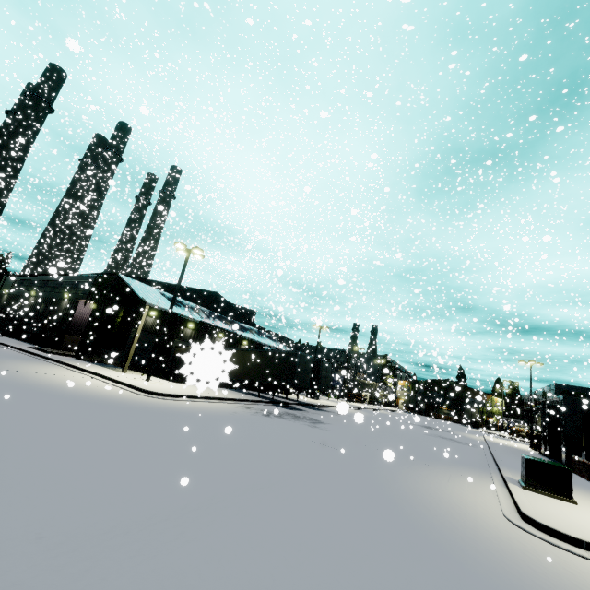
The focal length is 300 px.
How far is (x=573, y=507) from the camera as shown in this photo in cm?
972

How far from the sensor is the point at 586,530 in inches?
296

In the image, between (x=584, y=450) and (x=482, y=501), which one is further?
(x=584, y=450)

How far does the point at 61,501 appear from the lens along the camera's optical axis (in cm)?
443

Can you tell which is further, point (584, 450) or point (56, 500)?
point (584, 450)

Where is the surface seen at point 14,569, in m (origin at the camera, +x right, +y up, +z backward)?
(-2.88, -2.81, -3.02)

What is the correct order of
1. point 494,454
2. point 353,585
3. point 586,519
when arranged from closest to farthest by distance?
point 353,585
point 586,519
point 494,454

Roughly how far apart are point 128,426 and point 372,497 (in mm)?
7405

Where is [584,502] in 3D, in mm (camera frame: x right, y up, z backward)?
(10596, -7597, -10781)

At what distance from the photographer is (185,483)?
4348 millimetres

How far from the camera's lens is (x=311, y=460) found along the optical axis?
31.8 ft

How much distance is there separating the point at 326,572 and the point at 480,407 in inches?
3371

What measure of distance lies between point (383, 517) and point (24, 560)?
607cm

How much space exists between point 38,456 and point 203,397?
12806 millimetres

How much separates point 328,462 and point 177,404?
8.74 m

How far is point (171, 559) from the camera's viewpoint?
12.0ft

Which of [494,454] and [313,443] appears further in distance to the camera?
[494,454]

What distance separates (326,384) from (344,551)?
2516cm

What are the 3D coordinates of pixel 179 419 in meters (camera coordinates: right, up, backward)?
(-4.53, -4.89, -11.55)

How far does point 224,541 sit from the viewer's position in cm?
427

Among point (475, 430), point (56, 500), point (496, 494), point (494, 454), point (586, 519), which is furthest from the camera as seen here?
point (475, 430)

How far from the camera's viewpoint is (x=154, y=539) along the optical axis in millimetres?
3977

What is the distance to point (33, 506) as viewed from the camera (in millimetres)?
4141
